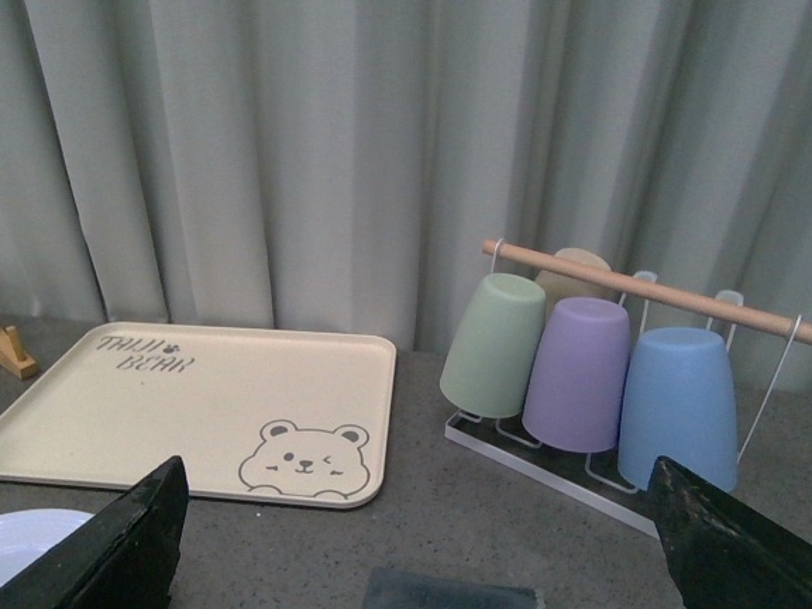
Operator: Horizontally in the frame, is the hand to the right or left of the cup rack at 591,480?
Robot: left
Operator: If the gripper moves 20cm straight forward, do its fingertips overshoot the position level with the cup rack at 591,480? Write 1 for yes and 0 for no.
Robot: 0
